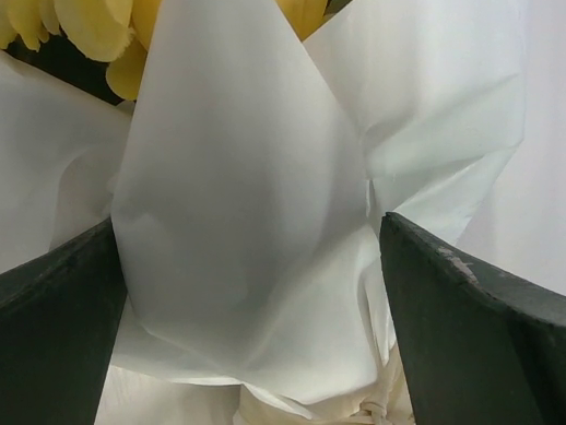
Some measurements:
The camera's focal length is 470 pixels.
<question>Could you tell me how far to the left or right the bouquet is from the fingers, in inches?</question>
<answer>Left 0.3 in</answer>
